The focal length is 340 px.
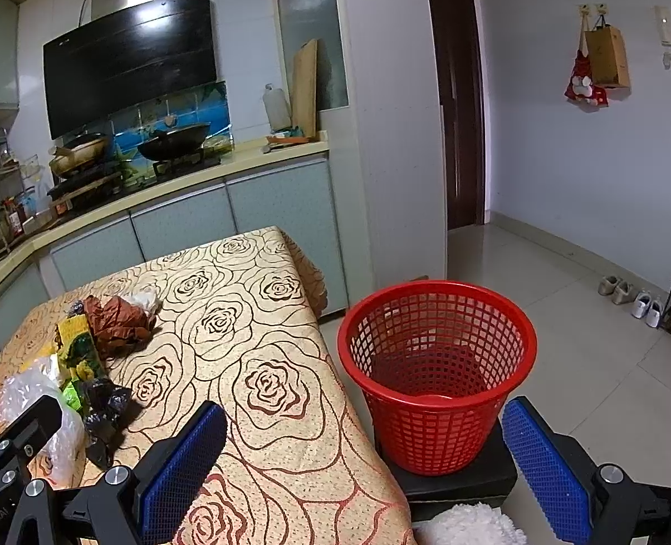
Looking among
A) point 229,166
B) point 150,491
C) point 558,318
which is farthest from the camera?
point 558,318

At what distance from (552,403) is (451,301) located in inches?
33.42

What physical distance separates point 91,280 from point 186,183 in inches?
19.75

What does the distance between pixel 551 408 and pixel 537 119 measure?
5.594 feet

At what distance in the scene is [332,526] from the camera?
167mm

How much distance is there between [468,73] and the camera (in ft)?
6.20

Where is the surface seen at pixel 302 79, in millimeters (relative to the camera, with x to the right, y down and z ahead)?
(-140, -751, 1176)

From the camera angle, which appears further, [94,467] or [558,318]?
[558,318]

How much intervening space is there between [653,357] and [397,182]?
4.186 feet

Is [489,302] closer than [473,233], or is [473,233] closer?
[489,302]

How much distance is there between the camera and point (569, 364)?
40.79 inches

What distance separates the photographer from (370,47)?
2.809 feet

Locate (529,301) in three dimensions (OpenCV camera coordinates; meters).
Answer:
(0.912, 0.120, 1.433)

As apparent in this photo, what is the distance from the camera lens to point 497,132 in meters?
2.05

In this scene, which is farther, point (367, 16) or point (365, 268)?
point (365, 268)

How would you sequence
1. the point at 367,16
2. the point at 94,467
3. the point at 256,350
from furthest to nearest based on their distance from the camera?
the point at 367,16, the point at 256,350, the point at 94,467

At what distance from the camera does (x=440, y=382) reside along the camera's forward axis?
459mm

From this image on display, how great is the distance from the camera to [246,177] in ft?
3.76

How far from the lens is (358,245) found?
121.1 centimetres

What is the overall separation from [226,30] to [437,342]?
1.70 meters

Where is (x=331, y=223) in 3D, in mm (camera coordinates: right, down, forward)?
(-19, -192, 1334)

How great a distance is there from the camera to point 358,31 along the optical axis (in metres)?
0.82

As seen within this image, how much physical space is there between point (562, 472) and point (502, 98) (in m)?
2.44
